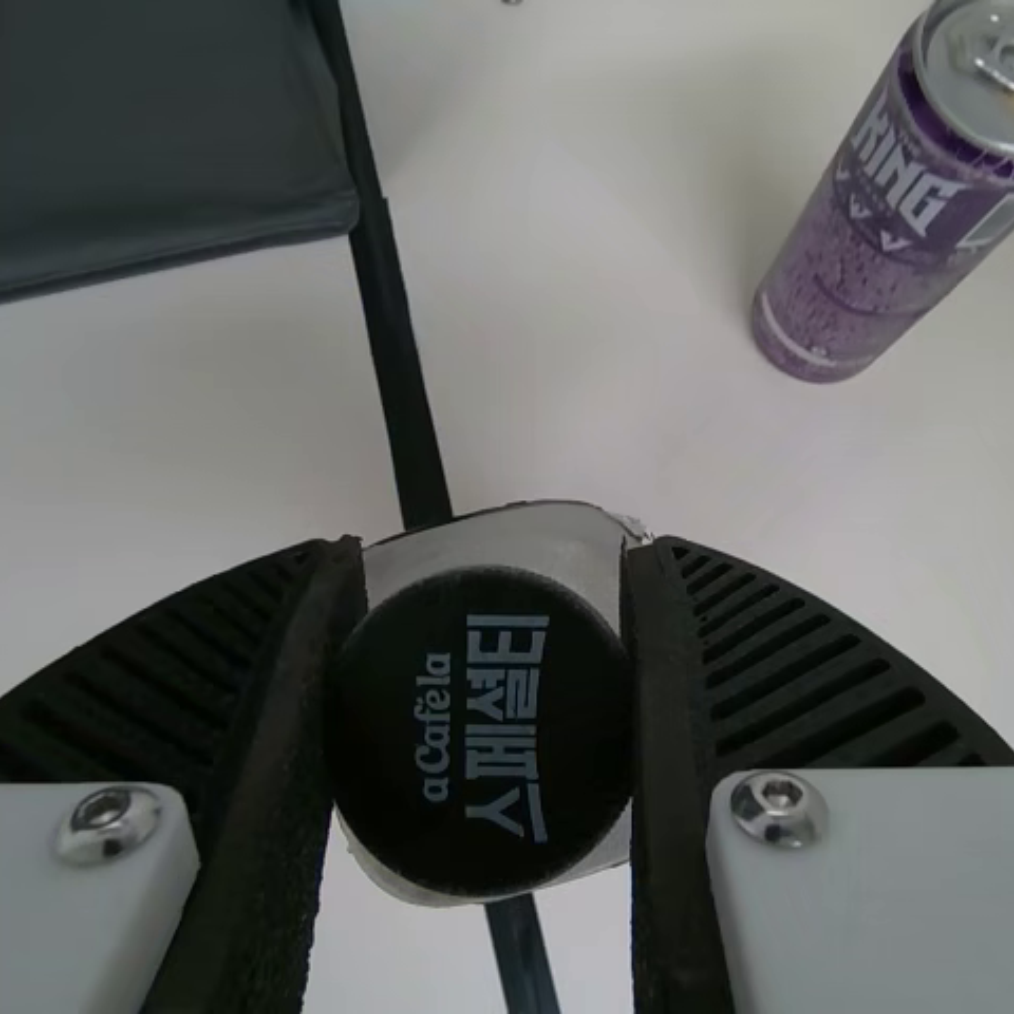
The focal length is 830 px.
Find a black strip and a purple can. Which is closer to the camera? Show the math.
Black strip: at (516, 930), depth ~ 29.7 cm
Purple can: at (1000, 94), depth ~ 20.5 cm
Comparison: 20.5 < 29.7
Closer: purple can
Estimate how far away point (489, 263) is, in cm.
35.6
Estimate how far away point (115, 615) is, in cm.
31.7
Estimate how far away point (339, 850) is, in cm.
30.1
